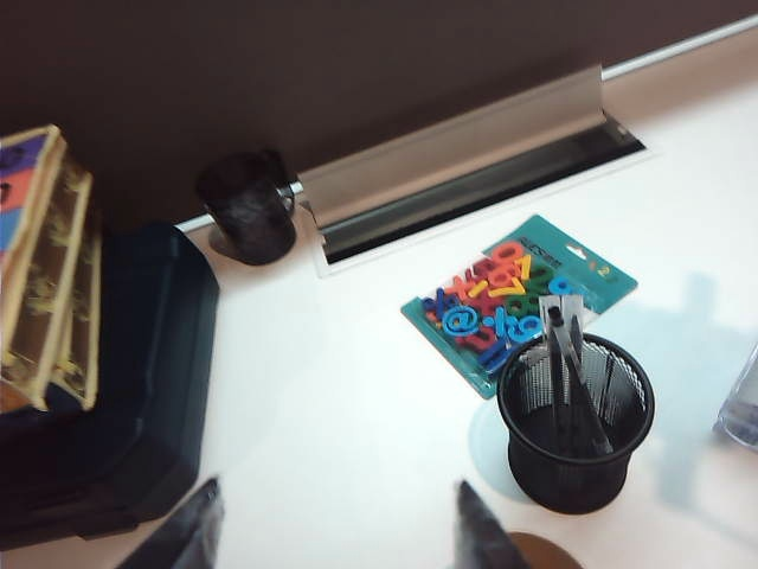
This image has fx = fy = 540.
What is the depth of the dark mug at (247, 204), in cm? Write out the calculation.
Real span ~ 12.0 cm
Edge pixels: (234, 154), (264, 263)
Apparent span = sqrt((264 - 234)**2 + (263 - 154)**2) = 113 px
Depth = focal length * real span / apparent span = 540 * 12.0 / 113 = 57.3 cm
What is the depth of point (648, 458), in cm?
39.0
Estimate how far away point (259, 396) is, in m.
0.493
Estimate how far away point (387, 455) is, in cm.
43.1
